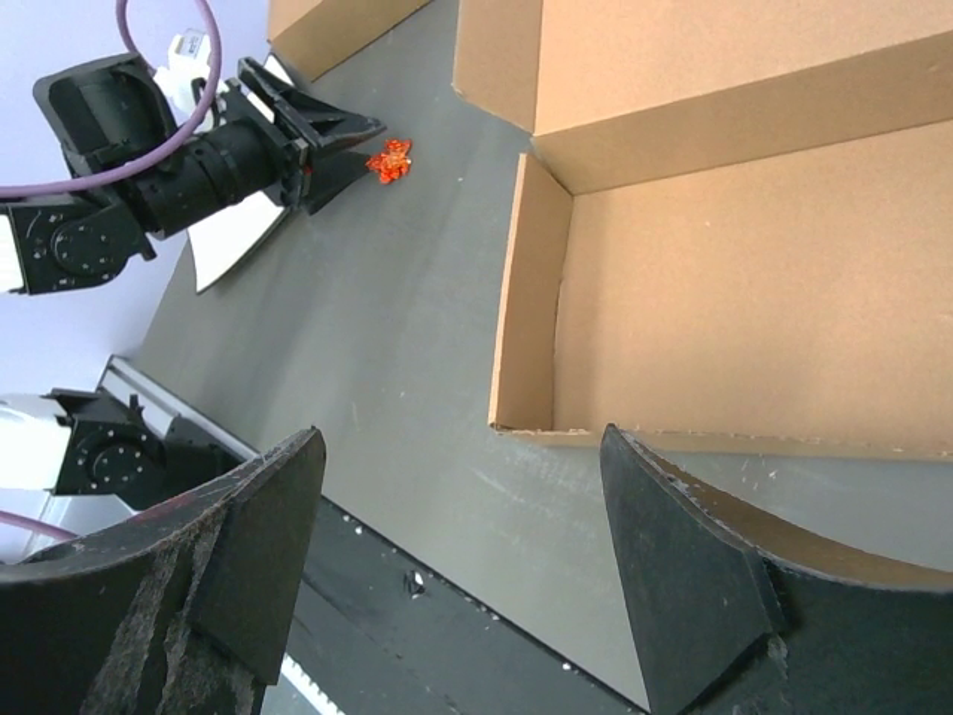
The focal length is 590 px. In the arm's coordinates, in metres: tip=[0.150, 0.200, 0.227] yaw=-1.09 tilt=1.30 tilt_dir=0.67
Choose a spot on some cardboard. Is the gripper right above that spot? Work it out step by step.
Cardboard: at (730, 256)
Where the gripper would land: (683, 520)
Error right in the picture ≈ 0.048 m
Error up in the picture ≈ 0.148 m
Picture right, in the arm's axes = (cos(yaw), sin(yaw)) = (cos(-1.09), sin(-1.09)) = (0.462, -0.887)
Picture up, in the arm's axes = (-sin(yaw), cos(yaw)) = (0.887, 0.462)
Move = error right × picture right + error up × picture up = 0.048 × (0.462, -0.887) + 0.148 × (0.887, 0.462) = (0.153, 0.026) m
New position = tip + move = (0.150, 0.200) + (0.153, 0.026) = (0.303, 0.226) m
Length of the move = √(0.153² + 0.026²) = 0.155 m
Lined up (within 0.02 m)? 0.155 ≥ 0.02, so no
